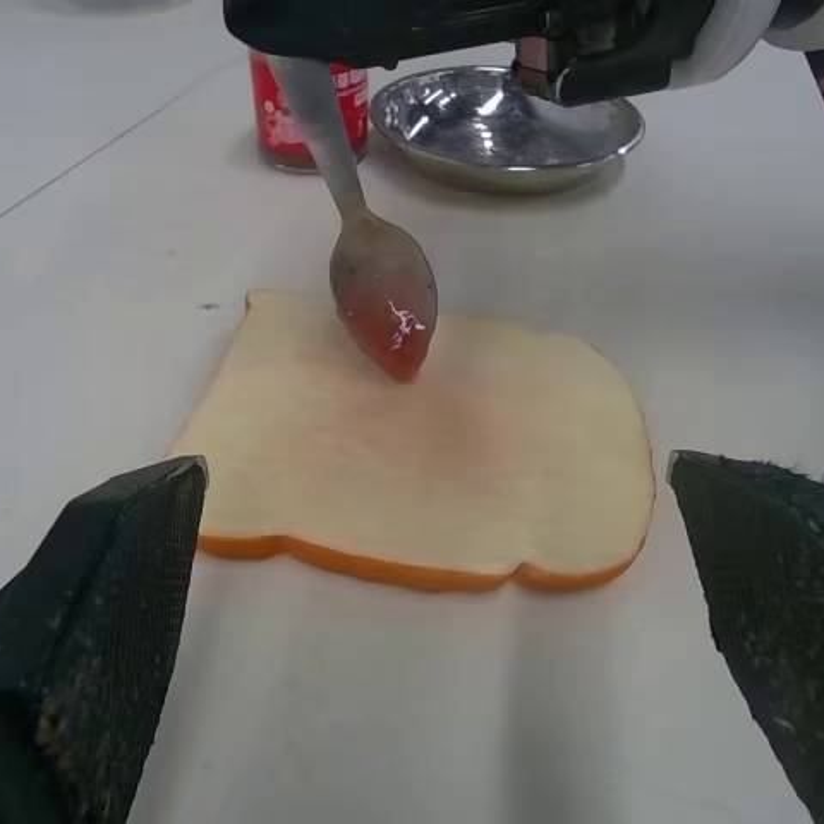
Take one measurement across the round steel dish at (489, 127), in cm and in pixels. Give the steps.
Real span: about 13.2 cm
Endpoints: (372, 114), (634, 145)
Span in pixels = sqrt((634 - 372)^2 + (145 - 114)^2) = 264 px
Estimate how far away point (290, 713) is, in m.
0.151
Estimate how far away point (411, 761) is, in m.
0.144
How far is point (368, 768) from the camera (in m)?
0.143
